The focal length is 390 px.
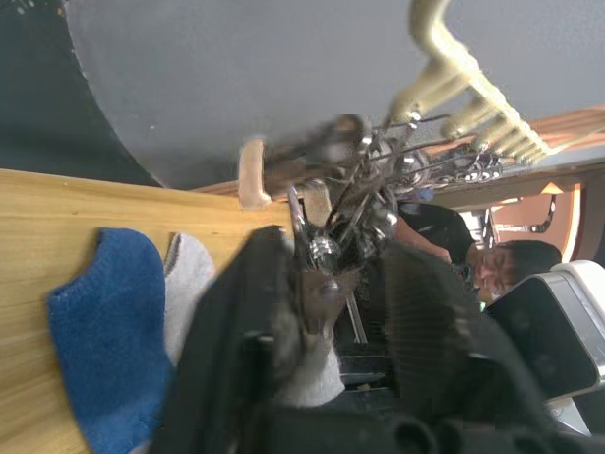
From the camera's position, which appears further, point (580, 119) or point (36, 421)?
point (580, 119)

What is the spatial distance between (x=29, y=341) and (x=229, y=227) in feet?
0.741

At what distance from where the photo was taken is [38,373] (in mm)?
250

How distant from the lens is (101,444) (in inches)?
10.46

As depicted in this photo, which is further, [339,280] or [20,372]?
[20,372]

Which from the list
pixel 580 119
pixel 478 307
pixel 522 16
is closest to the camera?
pixel 478 307

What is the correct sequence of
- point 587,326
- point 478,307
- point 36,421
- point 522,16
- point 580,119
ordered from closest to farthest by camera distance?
point 478,307 < point 587,326 < point 36,421 < point 580,119 < point 522,16

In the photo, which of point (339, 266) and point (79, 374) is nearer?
point (339, 266)

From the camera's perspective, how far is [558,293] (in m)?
0.122

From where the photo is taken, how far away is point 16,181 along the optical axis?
0.241 m

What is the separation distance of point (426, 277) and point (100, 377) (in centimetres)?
27.6

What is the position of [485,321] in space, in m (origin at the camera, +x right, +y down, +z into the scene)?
(0.034, 0.017, 0.070)

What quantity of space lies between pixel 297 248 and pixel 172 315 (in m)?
0.290

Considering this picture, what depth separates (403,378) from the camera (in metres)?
0.078

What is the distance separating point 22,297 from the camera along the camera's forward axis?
252mm

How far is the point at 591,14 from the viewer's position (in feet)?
1.961

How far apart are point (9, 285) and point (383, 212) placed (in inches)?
10.23

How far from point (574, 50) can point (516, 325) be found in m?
0.720

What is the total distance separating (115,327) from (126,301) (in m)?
0.021

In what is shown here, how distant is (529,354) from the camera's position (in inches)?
4.98

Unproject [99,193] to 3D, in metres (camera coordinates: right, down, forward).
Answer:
(-0.154, -0.025, 0.295)

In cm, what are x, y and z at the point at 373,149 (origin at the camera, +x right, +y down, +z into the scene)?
(1.8, -1.9, 9.6)

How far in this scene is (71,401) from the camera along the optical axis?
261mm
